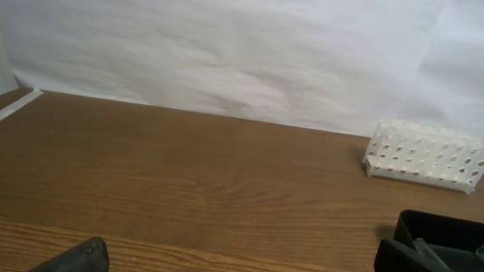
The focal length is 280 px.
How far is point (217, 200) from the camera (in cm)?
38.5
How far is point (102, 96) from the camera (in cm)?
65.3
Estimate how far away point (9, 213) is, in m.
0.320
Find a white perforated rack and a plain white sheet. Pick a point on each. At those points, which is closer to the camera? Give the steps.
White perforated rack: pixel (421, 153), depth: about 44.6 cm
Plain white sheet: pixel (329, 65), depth: about 56.6 cm
Depths: 44.6 < 56.6
Closer: white perforated rack
